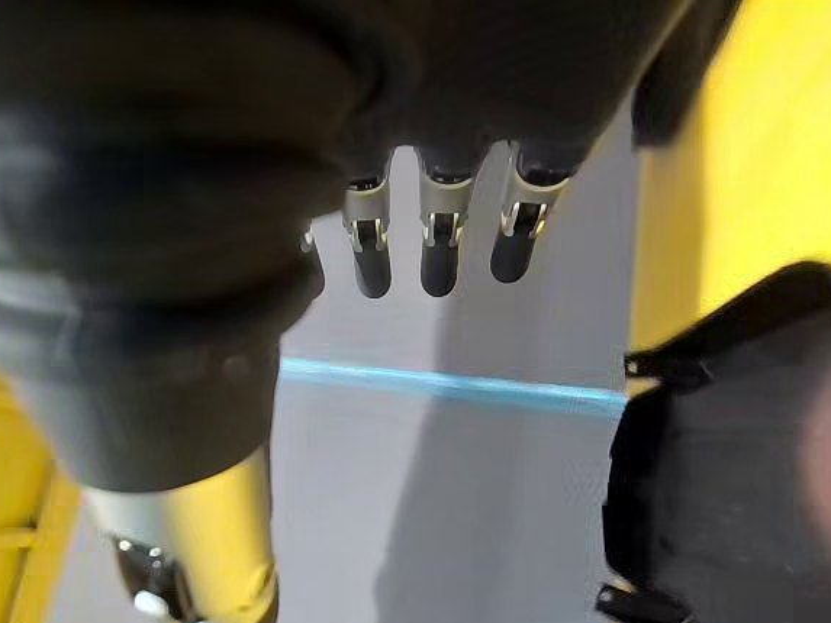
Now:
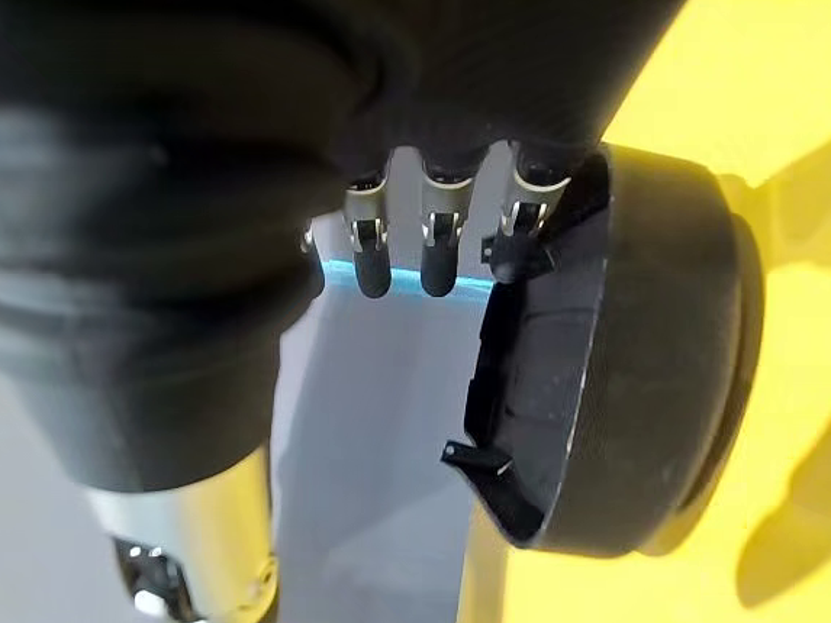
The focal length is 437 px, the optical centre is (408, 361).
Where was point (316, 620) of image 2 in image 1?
out of view
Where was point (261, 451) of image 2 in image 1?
on the gripper
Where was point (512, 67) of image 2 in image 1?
on the gripper
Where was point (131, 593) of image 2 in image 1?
on the gripper
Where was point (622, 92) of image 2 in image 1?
on the gripper
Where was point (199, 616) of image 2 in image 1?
on the gripper
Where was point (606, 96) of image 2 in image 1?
on the gripper
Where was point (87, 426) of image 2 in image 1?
on the gripper
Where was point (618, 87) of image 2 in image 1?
on the gripper
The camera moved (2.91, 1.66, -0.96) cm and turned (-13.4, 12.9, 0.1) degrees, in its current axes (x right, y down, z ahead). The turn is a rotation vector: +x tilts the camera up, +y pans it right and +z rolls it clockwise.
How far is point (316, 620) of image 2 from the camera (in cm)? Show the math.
Match in image 1: out of view, so can't triangulate
Depth by eye ≈ 76.2 cm
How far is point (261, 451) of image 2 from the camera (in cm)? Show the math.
Match in image 1: it moves with the camera, so can't triangulate
Depth by eye ≈ 8.2 cm
